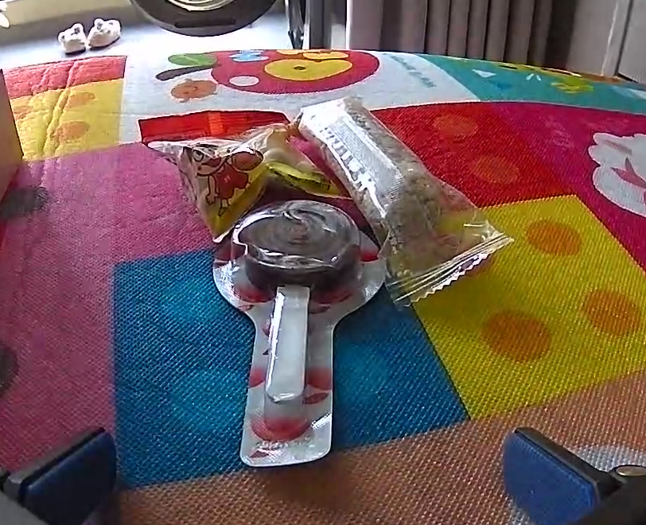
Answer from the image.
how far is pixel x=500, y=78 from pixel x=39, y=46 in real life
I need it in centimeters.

roughly 230 cm

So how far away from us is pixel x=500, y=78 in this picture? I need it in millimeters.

roughly 370 mm

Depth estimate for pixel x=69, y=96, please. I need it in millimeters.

roughly 341 mm

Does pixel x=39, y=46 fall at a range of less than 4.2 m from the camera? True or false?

true

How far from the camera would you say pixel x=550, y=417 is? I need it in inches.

roughly 6 in

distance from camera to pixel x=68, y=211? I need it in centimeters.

roughly 24 cm

